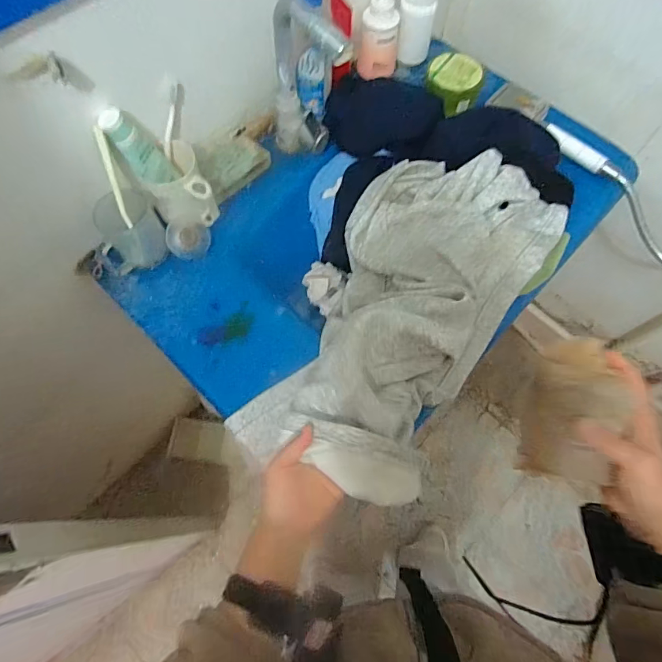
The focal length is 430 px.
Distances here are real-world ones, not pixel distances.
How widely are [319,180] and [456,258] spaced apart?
0.977 ft

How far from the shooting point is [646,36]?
0.680m

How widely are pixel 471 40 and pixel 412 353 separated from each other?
0.717m

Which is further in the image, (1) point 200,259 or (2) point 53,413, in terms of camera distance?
(2) point 53,413

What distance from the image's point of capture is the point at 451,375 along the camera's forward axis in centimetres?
57.5

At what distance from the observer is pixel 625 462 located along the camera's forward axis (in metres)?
0.354

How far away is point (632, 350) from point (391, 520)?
792 millimetres

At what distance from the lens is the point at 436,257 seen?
1.988 ft

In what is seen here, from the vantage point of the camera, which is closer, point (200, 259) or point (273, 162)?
point (200, 259)

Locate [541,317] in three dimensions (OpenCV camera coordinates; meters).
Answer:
(0.617, -0.040, 1.257)

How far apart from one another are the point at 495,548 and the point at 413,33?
1259 millimetres

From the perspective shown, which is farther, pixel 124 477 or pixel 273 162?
pixel 124 477

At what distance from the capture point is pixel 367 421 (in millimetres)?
471

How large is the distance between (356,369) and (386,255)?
0.237 metres

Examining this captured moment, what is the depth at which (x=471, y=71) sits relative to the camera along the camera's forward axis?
0.719 meters

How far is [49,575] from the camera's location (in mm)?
984

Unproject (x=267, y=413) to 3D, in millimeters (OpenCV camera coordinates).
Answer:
(-81, 106, 549)

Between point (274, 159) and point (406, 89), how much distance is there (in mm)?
264

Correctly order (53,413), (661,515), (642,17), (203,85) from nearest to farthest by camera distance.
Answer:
1. (661,515)
2. (203,85)
3. (642,17)
4. (53,413)

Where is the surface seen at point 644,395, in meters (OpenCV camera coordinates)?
(0.282, 0.058, 0.385)

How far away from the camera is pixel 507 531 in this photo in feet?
3.984

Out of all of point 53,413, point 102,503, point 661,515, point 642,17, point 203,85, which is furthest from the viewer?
point 102,503

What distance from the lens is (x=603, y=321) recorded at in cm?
115.1
